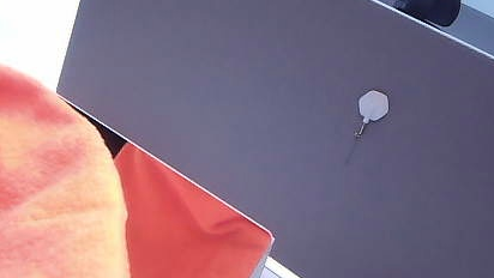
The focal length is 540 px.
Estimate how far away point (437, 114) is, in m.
0.549
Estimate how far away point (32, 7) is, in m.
1.233
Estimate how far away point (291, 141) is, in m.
0.636
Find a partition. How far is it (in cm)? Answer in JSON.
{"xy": [347, 170], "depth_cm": 61.1}
